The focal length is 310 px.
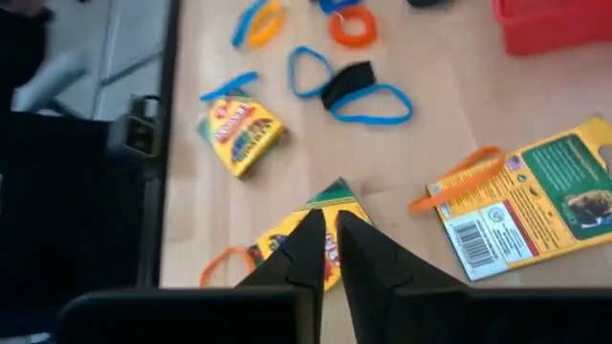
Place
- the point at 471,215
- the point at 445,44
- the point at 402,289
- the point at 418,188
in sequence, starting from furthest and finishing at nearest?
the point at 445,44, the point at 418,188, the point at 471,215, the point at 402,289

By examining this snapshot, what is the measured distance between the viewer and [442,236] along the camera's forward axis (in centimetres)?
22.8

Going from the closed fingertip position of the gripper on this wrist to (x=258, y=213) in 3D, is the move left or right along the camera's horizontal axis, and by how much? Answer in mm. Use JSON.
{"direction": "left", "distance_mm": 55}

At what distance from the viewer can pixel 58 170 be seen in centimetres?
64.7

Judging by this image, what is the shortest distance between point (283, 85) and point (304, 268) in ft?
0.98

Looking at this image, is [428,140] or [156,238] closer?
[428,140]

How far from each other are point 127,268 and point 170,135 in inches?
12.89

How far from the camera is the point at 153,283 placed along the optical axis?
33.5cm

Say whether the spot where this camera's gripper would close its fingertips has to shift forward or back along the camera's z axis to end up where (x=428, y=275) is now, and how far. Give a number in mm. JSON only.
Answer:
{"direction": "back", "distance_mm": 46}

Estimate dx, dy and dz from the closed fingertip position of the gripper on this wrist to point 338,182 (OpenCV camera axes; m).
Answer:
(0.019, -0.008, 0.158)

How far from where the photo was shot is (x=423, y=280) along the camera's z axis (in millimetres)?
61

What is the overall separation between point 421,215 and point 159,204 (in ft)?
0.96

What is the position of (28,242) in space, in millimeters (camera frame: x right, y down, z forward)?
(-547, 142, 610)

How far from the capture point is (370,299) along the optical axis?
73 millimetres

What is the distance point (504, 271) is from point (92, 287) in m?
0.71

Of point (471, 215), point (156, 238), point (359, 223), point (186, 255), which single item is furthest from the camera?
point (156, 238)

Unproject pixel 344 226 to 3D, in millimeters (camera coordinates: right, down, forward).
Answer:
(12, 17, 94)

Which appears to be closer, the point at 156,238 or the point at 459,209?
the point at 459,209

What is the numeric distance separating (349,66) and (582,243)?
214 mm

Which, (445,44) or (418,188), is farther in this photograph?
(445,44)

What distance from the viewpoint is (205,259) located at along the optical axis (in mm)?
316

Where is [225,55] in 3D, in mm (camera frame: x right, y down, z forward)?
(-102, -148, 400)

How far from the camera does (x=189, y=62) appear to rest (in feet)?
1.41

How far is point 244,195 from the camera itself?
12.53 inches

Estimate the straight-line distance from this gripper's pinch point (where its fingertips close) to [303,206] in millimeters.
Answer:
165

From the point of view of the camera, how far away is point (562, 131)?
215mm

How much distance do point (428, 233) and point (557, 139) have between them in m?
0.11
